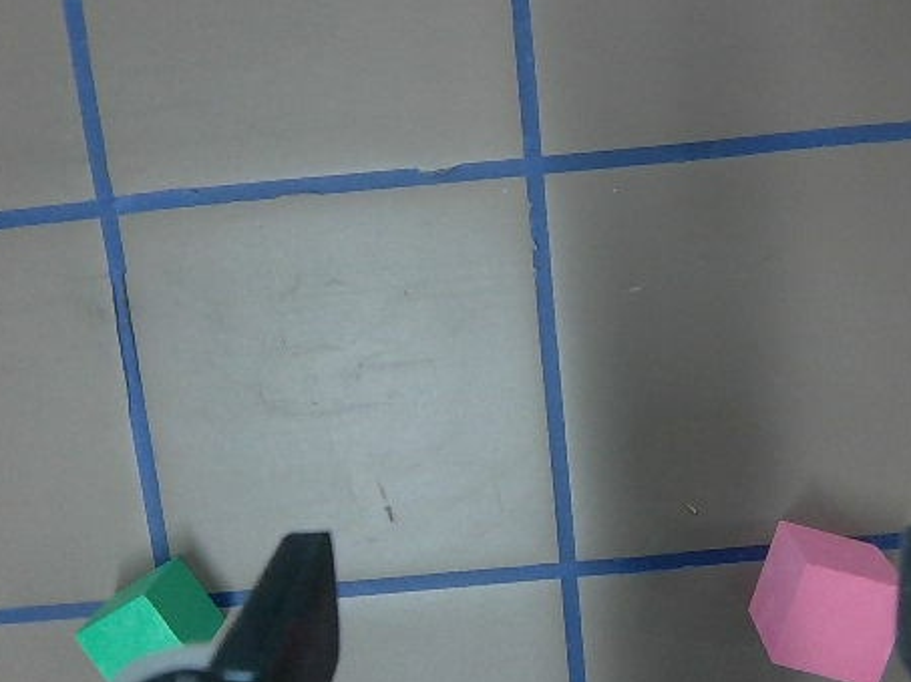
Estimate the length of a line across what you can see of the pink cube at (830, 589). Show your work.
True size ≈ 7.5 cm
Endpoints: (809, 670), (844, 538)
Size in the image = √((844 − 809)² + (670 − 538)²) = 137 px
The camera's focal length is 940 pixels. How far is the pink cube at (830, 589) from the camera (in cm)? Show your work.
Distance = focal length × true size ÷ size in the image = 940 × 7.5 ÷ 137 = 51.5 cm
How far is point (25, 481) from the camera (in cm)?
54.8
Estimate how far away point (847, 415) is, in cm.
54.3
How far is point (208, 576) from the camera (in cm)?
55.9
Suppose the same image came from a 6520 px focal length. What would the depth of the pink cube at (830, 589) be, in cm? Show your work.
Distance = focal length × true size ÷ size in the image = 6520 × 7.5 ÷ 137 = 356.9 cm
